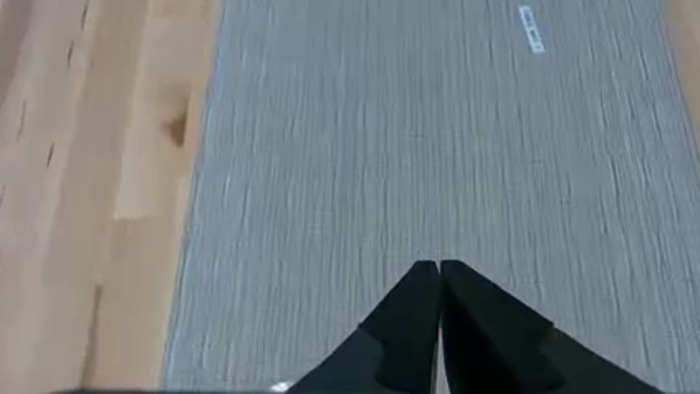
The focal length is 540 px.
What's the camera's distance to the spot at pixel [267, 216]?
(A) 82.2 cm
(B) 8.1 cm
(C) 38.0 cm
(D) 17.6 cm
C
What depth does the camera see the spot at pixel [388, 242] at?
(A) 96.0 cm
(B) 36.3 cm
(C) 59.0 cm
B
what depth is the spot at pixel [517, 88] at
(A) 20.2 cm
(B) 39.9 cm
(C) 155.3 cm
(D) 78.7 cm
B
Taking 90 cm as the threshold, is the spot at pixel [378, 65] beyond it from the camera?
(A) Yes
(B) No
B
